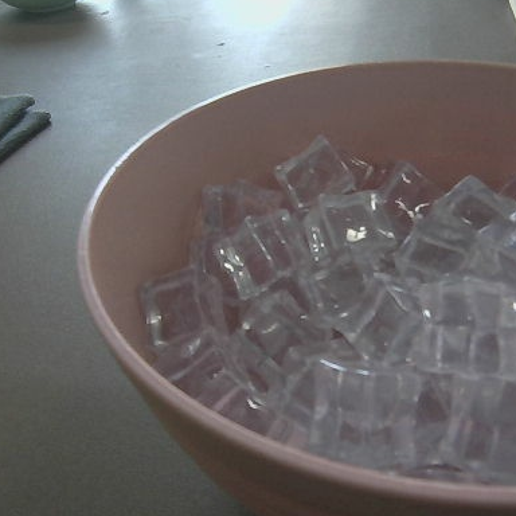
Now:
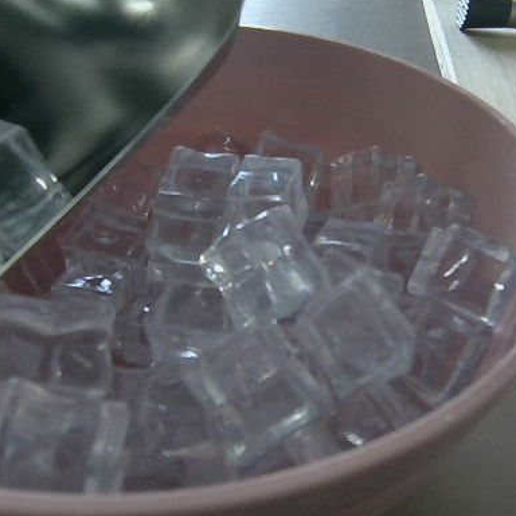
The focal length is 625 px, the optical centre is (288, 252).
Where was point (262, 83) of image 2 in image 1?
[393, 106]
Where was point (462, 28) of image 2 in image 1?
out of view
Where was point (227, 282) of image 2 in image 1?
moved
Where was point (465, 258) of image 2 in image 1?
moved
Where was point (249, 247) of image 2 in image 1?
moved
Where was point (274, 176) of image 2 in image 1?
moved
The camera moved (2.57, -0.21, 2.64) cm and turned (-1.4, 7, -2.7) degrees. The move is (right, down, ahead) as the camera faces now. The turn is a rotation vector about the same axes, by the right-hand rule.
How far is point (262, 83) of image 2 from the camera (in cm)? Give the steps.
In image 1: (393, 106)
Lens distortion: small
Without the rotation = (393, 106) rotated by (1.4, -7, 2.7) degrees = (323, 95)
Shift in x = 323 - 262 = 61 px
Pixels from centre = 323 - 288 = 35 px
Depth = (focal length * move right - pixels from centre * move ahead) / shift = (625 * 2.57 - 35 * 2.64) / 61 = (1606.25 - 92.4) / 61 = 1513.85 / 61 = 24.8 cm
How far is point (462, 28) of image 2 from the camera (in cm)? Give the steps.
In image 1: out of view, so can't triangulate
Depth: about 48.9 cm
